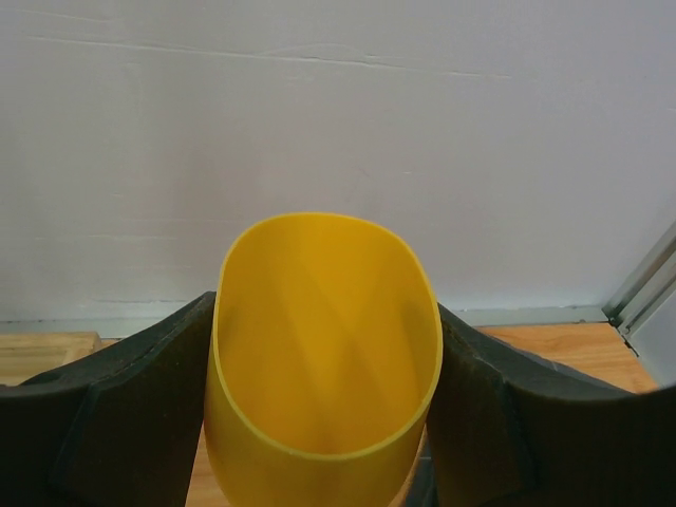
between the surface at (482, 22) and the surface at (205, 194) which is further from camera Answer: surface at (205, 194)
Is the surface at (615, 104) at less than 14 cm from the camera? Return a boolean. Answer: false
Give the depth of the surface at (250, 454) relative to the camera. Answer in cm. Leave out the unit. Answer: 9.4
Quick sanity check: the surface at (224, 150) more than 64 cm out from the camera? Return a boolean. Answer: false
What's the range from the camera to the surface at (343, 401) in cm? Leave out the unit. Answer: 16.5
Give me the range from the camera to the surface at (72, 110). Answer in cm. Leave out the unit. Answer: 26.3
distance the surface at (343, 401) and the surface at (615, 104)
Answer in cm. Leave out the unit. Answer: 31.1
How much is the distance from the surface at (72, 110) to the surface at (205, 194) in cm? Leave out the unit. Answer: 10.1
